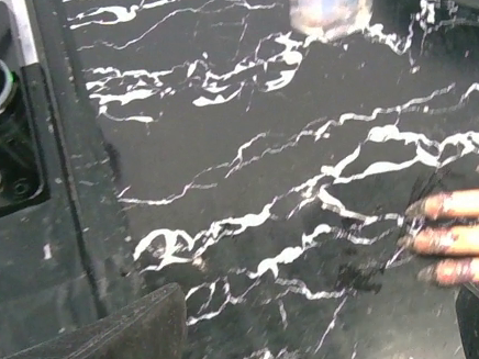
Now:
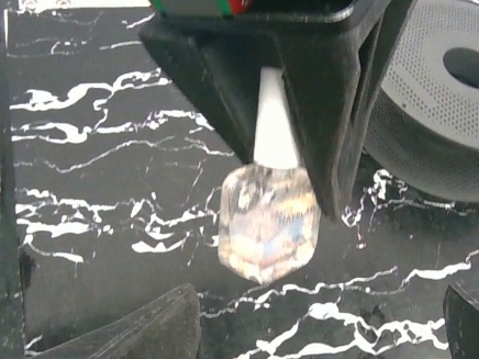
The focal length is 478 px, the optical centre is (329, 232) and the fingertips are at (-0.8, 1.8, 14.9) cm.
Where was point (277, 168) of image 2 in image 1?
out of view
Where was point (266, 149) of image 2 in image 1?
out of view
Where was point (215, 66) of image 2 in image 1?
out of view
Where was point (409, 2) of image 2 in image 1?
out of view
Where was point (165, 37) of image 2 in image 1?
out of view
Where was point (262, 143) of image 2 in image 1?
out of view
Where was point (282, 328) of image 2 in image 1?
[345, 153]
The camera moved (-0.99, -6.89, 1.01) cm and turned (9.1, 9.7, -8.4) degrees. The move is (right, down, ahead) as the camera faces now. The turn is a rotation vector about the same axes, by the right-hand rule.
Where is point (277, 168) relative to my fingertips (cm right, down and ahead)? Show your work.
In image 1: out of view, so can't triangulate
Estimated depth: about 15.2 cm
Right of the camera = (x - centre x) * depth / focal length = (277 - 329) * 15.2 / 478 = -1.7 cm
Down from the camera = (y - centre y) * depth / focal length = (168 - 232) * 15.2 / 478 = -2.0 cm
Offset = (right, down, depth) - fingertips = (-1.7, -2.0, 15.2) - (-0.8, 1.8, 14.9) = (-0.9, -3.8, 0.3) cm
Between the fingers? no
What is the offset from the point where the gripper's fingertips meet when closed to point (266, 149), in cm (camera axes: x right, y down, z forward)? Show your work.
In image 1: out of view, so can't triangulate
Estimated depth: about 15.1 cm
Right of the camera = (x - centre x) * depth / focal length = (266 - 329) * 15.1 / 478 = -2.0 cm
Down from the camera = (y - centre y) * depth / focal length = (149 - 232) * 15.1 / 478 = -2.6 cm
Offset = (right, down, depth) - fingertips = (-2.0, -2.6, 15.1) - (-0.8, 1.8, 14.9) = (-1.2, -4.4, 0.2) cm
Between the fingers? no
